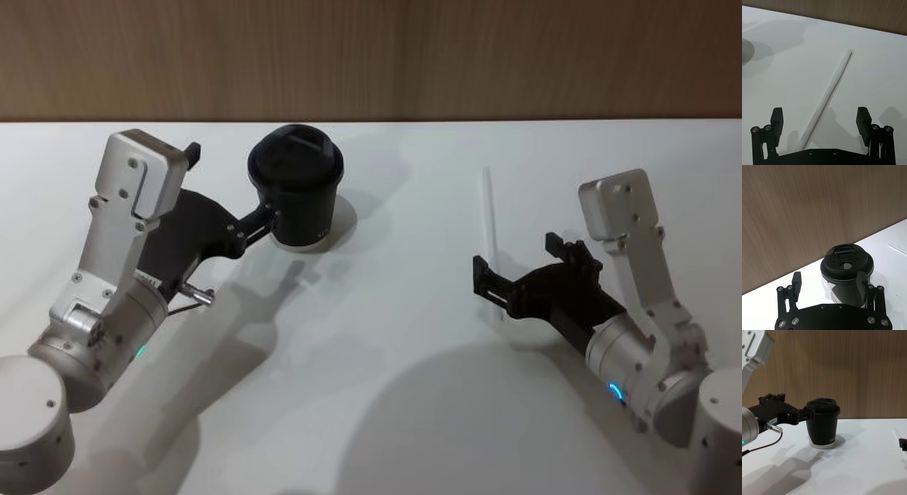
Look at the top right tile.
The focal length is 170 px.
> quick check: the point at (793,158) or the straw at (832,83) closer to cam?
The point at (793,158).
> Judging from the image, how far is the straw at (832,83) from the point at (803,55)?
7.6 centimetres.
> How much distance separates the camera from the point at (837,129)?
21.8 centimetres.
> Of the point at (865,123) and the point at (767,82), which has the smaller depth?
The point at (865,123).
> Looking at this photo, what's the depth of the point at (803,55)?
30.1 centimetres.
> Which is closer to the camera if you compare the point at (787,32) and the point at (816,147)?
The point at (816,147).
